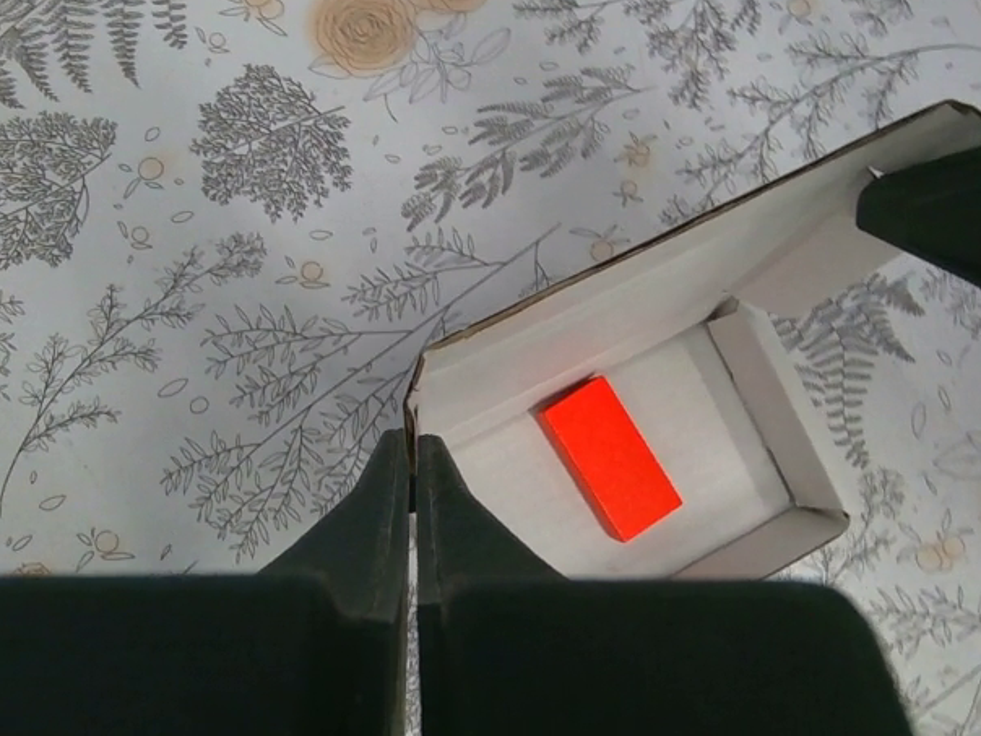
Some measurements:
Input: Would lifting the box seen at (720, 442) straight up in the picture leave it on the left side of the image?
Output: no
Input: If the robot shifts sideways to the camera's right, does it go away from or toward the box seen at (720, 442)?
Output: toward
